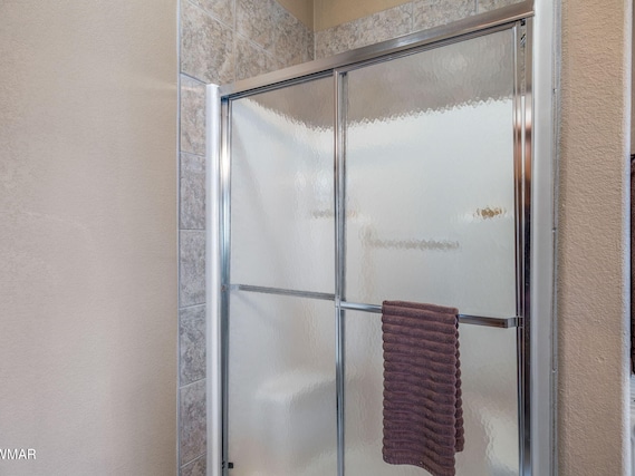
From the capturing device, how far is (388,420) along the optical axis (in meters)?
1.11

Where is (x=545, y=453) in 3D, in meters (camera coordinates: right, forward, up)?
(0.55, 0.97, -0.52)

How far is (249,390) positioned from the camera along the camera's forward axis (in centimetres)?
150

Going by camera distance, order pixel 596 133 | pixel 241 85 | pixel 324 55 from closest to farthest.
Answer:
pixel 596 133, pixel 241 85, pixel 324 55

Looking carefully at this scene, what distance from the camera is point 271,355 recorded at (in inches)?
57.2

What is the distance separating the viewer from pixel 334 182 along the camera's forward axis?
126 cm

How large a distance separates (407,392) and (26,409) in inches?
39.7

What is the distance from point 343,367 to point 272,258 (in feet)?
1.49

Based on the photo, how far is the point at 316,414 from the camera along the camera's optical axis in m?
1.35

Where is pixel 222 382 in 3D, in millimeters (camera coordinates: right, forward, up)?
(-373, 1520, -569)

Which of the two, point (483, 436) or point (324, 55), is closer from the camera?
point (483, 436)

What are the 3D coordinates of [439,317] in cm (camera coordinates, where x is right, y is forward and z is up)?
(32, 105, -21)

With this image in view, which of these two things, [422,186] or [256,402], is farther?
[256,402]

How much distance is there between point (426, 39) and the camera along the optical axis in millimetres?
1100

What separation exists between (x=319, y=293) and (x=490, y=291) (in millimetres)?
529

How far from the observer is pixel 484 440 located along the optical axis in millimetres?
1055

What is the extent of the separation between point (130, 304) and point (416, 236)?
0.91m

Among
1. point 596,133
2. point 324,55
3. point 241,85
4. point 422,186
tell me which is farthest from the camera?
point 324,55

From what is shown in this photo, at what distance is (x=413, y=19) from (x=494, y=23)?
1019 mm

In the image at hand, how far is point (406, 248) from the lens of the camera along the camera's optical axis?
115 cm

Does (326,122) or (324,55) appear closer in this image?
(326,122)

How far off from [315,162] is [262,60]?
787 mm

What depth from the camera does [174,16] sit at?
1.37 m
